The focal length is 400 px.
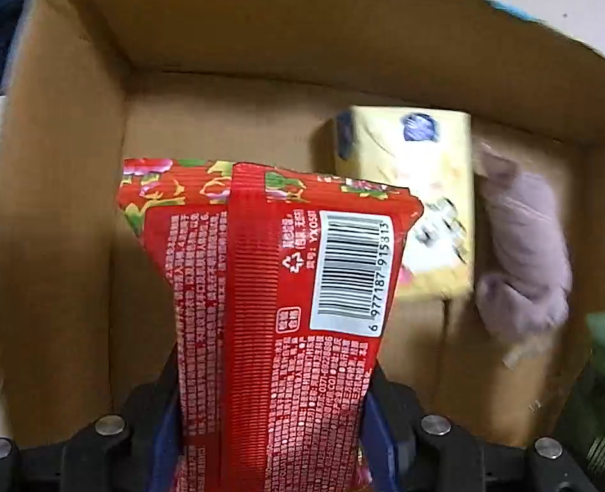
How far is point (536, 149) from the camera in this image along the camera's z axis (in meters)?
0.227

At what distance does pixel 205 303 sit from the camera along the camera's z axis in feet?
0.259

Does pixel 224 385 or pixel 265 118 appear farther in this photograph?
pixel 265 118

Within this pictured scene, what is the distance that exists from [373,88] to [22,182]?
0.569 ft

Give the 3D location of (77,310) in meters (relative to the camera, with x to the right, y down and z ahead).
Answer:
(-0.095, 0.028, 0.146)

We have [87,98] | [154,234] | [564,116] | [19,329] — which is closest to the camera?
[154,234]

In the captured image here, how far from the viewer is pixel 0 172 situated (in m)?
0.088

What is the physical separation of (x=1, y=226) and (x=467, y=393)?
26.3cm

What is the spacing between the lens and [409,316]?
8.64 inches

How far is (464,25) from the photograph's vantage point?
4.97 inches

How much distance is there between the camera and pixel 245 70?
184mm

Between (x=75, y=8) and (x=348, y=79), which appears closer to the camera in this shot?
(x=75, y=8)

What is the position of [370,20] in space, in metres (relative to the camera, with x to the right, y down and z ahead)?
(0.028, -0.087, 0.133)

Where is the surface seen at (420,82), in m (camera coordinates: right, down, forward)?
(0.062, -0.084, 0.185)

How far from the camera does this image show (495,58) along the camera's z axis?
0.146 m

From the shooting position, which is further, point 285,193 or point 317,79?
point 317,79

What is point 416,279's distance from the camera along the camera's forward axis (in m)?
0.173

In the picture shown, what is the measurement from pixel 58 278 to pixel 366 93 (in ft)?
0.588

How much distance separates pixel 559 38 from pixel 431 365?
0.624 feet

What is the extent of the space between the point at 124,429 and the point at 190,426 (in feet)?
0.062

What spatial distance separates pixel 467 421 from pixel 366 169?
186 mm

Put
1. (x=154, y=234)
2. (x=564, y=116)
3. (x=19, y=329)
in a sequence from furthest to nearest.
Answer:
(x=564, y=116)
(x=19, y=329)
(x=154, y=234)

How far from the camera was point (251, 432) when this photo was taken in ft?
0.286
